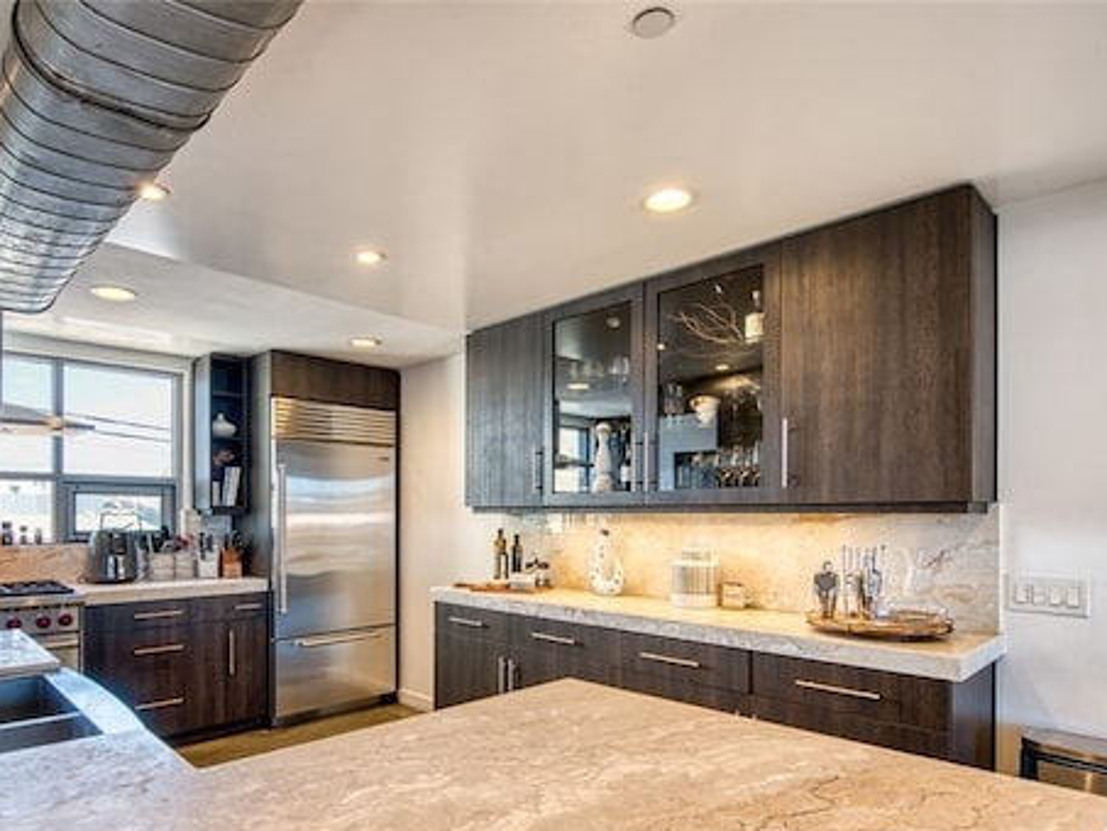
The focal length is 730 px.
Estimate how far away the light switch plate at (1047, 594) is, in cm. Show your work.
Edge pixels: (1005, 592), (1090, 599)
Real size ≈ 26.9 cm
Size in pixels = √((1090 - 1005)² + (599 - 592)²) = 85 px
Depth = focal length × real size / size in pixels = 730 × 26.9 / 85 = 231.0 cm
